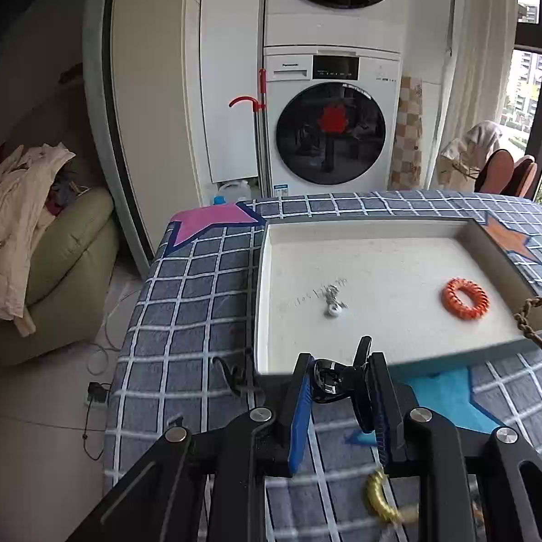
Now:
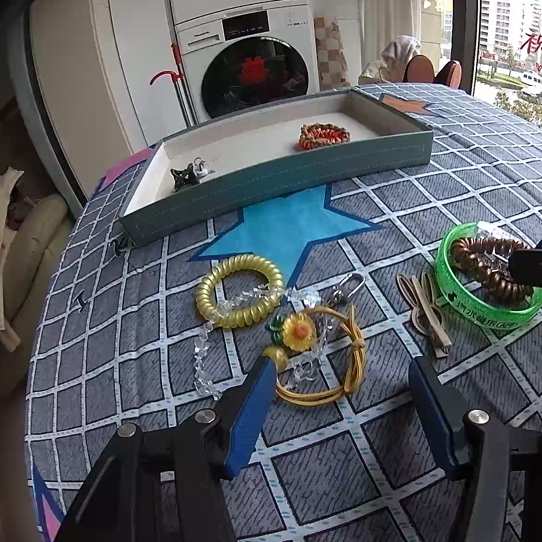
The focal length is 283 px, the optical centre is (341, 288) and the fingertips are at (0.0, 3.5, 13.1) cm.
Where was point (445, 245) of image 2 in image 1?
out of view
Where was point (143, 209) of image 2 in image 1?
[280, 375]
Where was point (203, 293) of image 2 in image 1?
[378, 493]
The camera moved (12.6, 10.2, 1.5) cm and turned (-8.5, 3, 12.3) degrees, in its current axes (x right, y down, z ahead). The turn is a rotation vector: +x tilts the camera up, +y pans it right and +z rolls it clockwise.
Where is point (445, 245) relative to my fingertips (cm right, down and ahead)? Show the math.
Match in image 1: out of view, so can't triangulate
Depth by eye ≈ 15.7 cm
Right of the camera ≈ 6.1 cm
Down from the camera ≈ -2.6 cm
From the fingertips = (right, down, depth) − fingertips = (6.1, -2.6, 15.7) − (0.0, 3.5, 13.1) = (6.1, -6.1, 2.6) cm
Would the fingertips close on that exact spot? no
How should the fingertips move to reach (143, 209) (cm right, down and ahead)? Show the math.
Match in image 1: (280, 375)
Lens distortion: too large to triangulate
Depth by eye ≈ 17.9 cm
Right of the camera ≈ -15.9 cm
Down from the camera ≈ -6.4 cm
From the fingertips = (right, down, depth) − fingertips = (-15.9, -6.4, 17.9) − (0.0, 3.5, 13.1) = (-15.9, -9.9, 4.8) cm
Would the fingertips close on that exact spot? no
